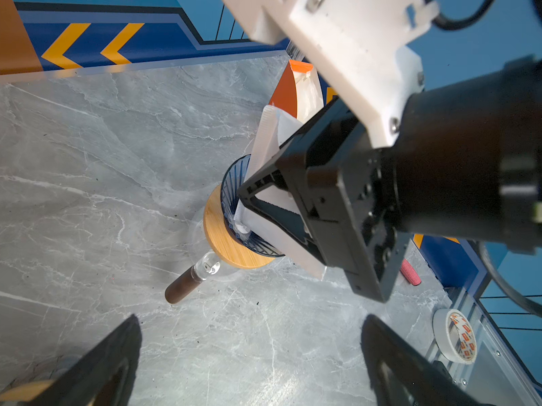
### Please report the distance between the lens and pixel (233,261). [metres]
0.233 m

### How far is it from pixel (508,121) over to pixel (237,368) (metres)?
0.351 m

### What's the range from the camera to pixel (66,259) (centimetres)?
26.2 cm

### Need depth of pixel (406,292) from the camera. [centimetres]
50.6 cm

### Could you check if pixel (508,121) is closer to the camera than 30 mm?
no

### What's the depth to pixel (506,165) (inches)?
2.9 in

